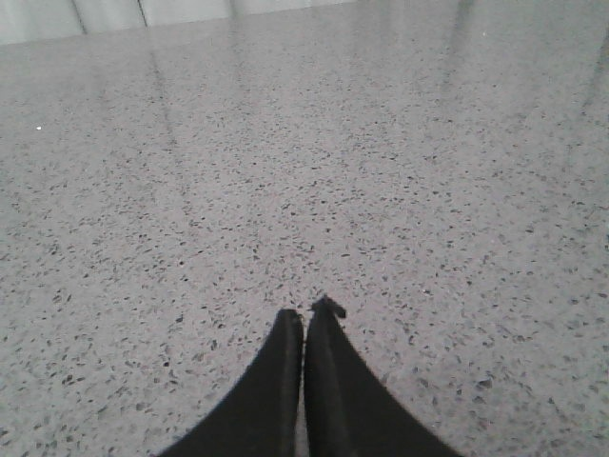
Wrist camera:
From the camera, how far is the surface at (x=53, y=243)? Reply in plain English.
From where the picture was taken, the surface at (x=53, y=243) is about 227 millimetres away.

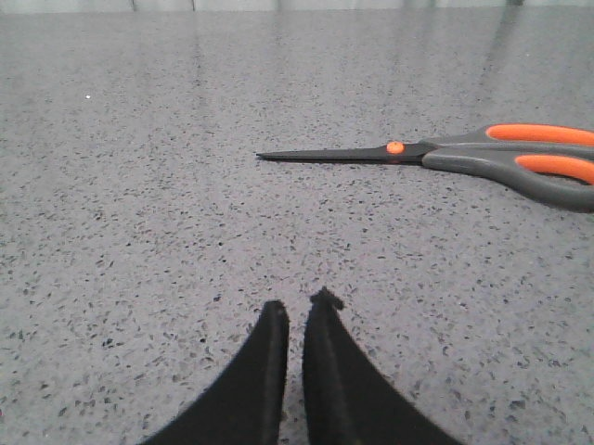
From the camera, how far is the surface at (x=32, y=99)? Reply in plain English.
From where the picture was taken, the surface at (x=32, y=99) is about 345 millimetres away.

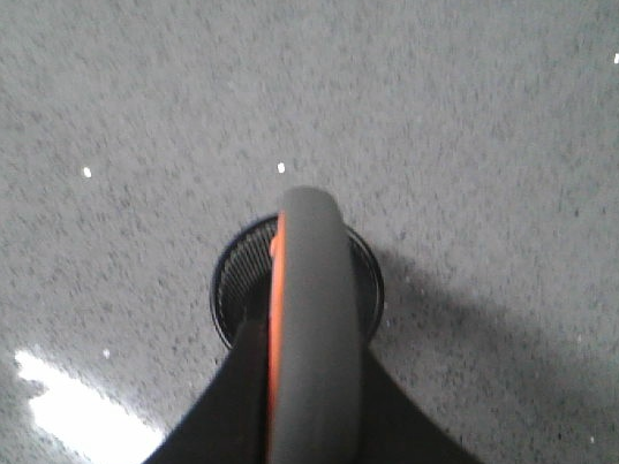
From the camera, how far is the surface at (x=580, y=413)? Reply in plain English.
From where the picture was taken, the surface at (x=580, y=413) is about 360 millimetres away.

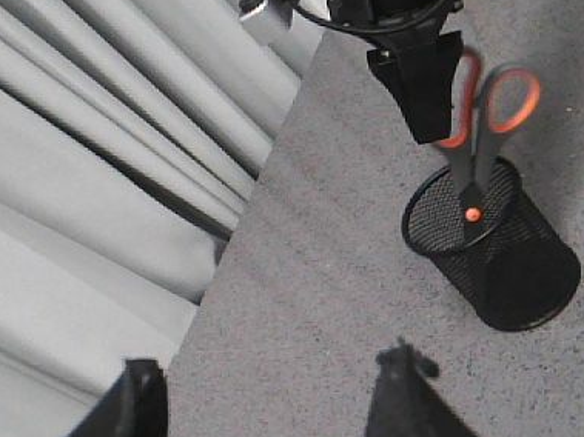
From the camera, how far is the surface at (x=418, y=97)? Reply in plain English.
From where the picture was taken, the surface at (x=418, y=97) is about 452 millimetres away.

